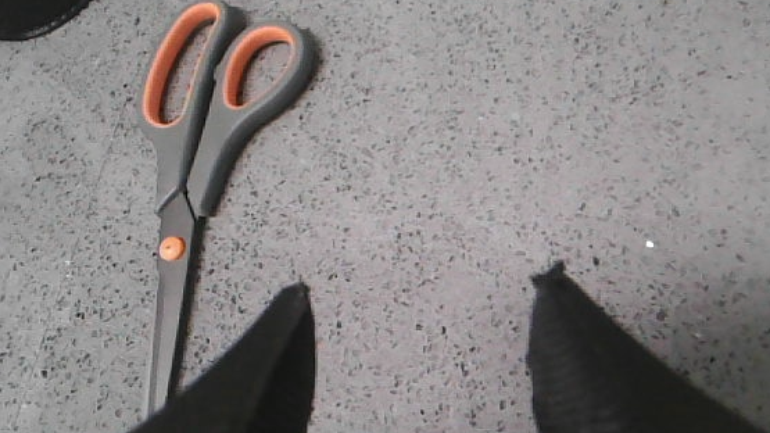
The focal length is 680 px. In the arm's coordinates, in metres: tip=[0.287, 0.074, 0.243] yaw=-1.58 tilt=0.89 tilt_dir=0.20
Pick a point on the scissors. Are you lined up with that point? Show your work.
Scissors: at (200, 145)
Spot straight below the gripper: (526, 420)
Gap right in the picture ≈ -0.126 m
Gap up in the picture ≈ 0.115 m
Picture right, in the arm's axes = (cos(yaw), sin(yaw)) = (cos(-1.58), sin(-1.58)) = (-0.009, -1.000)
Picture up, in the arm's axes = (-sin(yaw), cos(yaw)) = (1.000, -0.009)
Move = gap right × picture right + gap up × picture up = -0.126 × (-0.009, -1.000) + 0.115 × (1.000, -0.009) = (0.116, 0.125) m
New position = tip + move = (0.287, 0.074) + (0.116, 0.125) = (0.403, 0.199) m
Length of the move = √(0.116² + 0.125²) = 0.171 m
Lined up (within 0.02 m)? 0.171 ≥ 0.02, so no
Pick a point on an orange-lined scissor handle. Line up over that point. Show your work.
Orange-lined scissor handle: at (200, 14)
Spot straight below the gripper: (526, 420)
Gap right in the picture ≈ -0.135 m
Gap up in the picture ≈ 0.185 m
Picture right, in the arm's axes = (cos(yaw), sin(yaw)) = (cos(-1.58), sin(-1.58)) = (-0.009, -1.000)
Picture up, in the arm's axes = (-sin(yaw), cos(yaw)) = (1.000, -0.009)
Move = gap right × picture right + gap up × picture up = -0.135 × (-0.009, -1.000) + 0.185 × (1.000, -0.009) = (0.186, 0.133) m
New position = tip + move = (0.287, 0.074) + (0.186, 0.133) = (0.473, 0.207) m
Length of the move = √(0.186² + 0.133²) = 0.229 m
Lined up before moving (within 0.02 m)? 0.229 ≥ 0.02, so no
